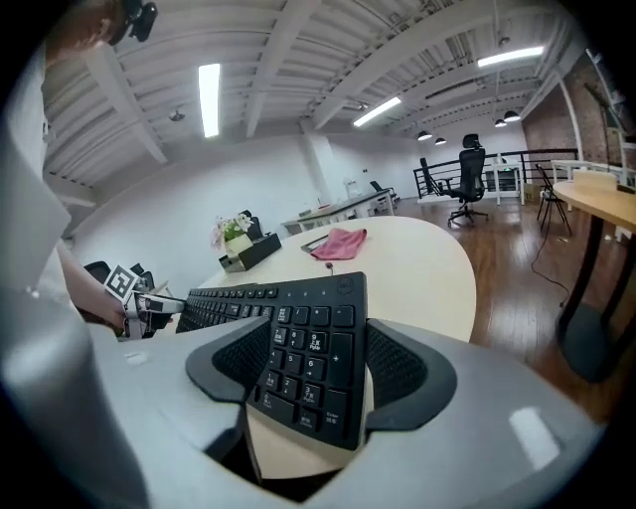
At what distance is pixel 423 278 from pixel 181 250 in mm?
3160

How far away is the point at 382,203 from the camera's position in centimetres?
408.8

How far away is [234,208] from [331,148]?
2.781 m

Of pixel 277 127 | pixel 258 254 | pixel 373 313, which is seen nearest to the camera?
pixel 373 313

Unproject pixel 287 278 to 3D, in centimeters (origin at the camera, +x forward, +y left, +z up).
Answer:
(37.2, 7.8, -7.4)

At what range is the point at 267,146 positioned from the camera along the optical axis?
266.2cm

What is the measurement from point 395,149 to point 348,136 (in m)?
2.078

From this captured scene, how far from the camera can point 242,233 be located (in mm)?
599

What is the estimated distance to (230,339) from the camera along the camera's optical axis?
0.060m

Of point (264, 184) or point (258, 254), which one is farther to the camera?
point (264, 184)

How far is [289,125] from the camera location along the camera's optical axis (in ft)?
9.128

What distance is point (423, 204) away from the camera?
131.60 inches

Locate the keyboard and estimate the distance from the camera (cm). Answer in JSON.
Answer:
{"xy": [308, 348], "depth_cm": 9.6}

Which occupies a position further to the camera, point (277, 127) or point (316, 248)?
point (277, 127)

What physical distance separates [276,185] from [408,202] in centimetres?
381.1

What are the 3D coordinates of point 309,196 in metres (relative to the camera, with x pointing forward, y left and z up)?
(3.321, 0.207, 1.230)

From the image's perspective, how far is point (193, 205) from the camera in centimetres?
211.1

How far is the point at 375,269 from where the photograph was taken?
0.271 meters
